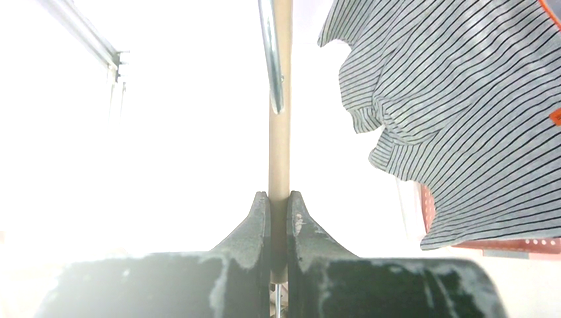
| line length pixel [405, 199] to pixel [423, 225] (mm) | 55 |
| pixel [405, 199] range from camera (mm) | 548 |
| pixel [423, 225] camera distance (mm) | 536 |
